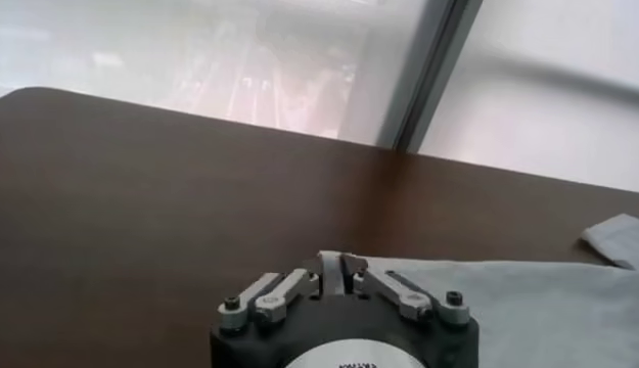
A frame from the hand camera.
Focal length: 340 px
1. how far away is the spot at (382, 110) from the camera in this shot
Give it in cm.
64.9 cm
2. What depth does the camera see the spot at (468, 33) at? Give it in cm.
59.8 cm
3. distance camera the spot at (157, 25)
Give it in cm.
51.7 cm
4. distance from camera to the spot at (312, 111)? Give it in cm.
62.7 cm
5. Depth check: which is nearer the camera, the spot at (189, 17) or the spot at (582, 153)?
The spot at (189, 17)
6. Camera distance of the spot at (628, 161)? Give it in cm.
77.3 cm
